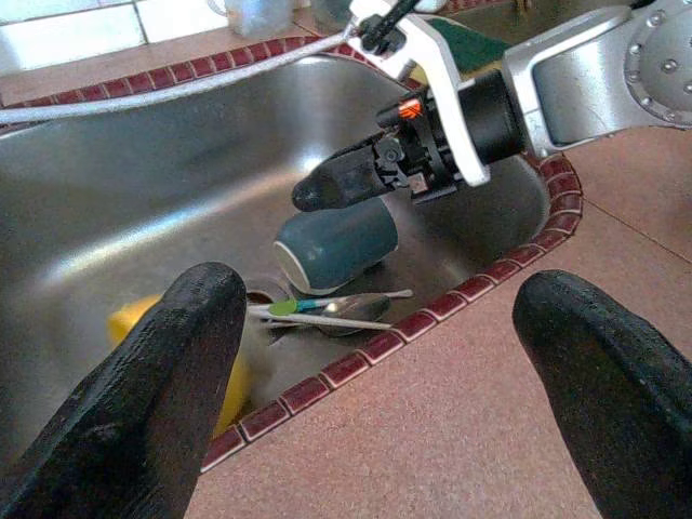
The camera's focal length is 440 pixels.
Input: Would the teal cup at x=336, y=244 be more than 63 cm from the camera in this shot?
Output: no
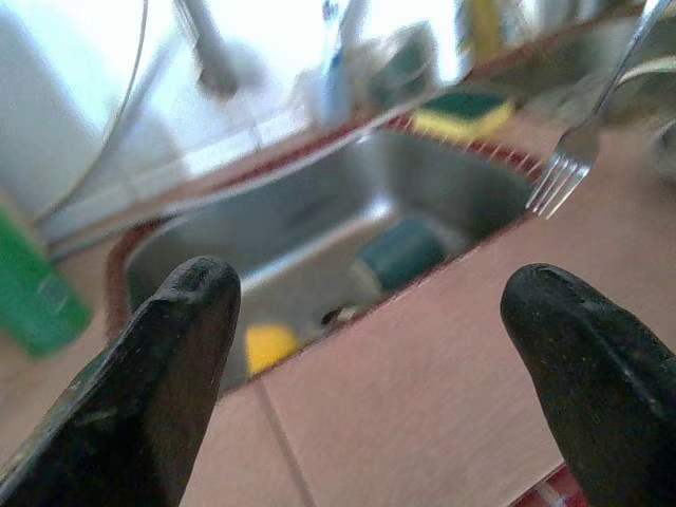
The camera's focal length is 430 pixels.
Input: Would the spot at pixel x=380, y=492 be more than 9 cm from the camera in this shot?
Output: yes
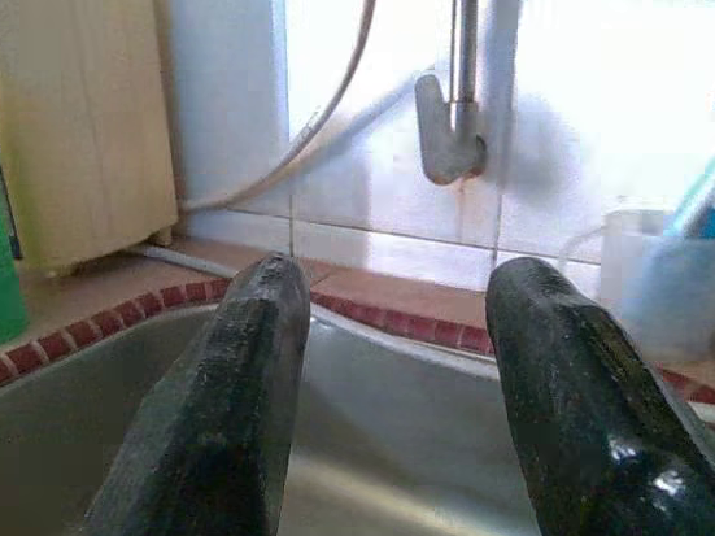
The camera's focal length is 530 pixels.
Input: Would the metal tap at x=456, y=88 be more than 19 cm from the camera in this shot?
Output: yes
